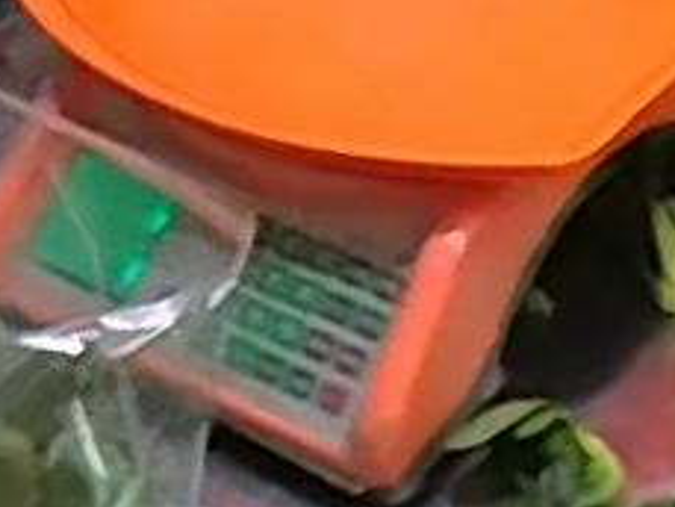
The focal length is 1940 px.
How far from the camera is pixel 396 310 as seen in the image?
0.743m

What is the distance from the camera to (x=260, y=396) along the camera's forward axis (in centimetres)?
76.1

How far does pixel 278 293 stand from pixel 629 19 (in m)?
0.181

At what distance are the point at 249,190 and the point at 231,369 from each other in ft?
0.244

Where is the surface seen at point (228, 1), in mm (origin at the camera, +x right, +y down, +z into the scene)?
(-46, -106, 821)

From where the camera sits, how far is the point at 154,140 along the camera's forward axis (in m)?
0.815

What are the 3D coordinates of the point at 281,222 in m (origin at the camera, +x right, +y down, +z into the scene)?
(-0.022, -0.012, 0.781)

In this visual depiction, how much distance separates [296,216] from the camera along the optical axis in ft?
2.557

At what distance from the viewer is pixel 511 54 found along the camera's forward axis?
77.7 cm

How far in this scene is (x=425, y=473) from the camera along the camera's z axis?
0.731 meters

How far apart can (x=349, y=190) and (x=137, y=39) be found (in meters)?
0.116

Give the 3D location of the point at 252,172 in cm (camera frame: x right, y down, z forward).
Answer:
(-3.4, -3.3, 79.1)

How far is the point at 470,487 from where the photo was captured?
748 mm

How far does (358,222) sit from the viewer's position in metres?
0.765

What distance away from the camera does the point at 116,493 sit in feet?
1.738
